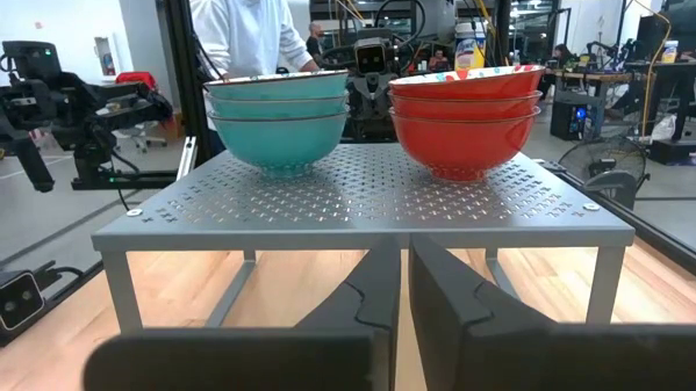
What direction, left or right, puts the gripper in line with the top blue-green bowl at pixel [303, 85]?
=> left
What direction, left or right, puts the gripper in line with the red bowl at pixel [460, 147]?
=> right
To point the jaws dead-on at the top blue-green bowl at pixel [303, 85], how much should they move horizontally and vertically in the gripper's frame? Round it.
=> left: 6 cm, up: 3 cm
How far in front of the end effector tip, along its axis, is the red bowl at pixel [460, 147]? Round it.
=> approx. 16 cm
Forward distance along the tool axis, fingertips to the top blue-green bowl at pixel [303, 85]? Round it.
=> approx. 18 cm
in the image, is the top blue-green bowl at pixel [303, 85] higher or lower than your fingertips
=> higher
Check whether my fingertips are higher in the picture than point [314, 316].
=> yes
